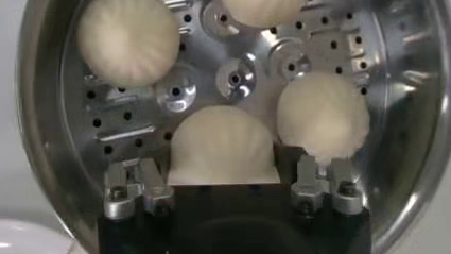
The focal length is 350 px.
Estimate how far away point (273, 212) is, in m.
0.145
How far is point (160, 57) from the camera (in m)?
0.262
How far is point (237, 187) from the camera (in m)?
0.161
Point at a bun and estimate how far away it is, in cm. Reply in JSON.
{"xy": [223, 146], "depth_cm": 22.8}
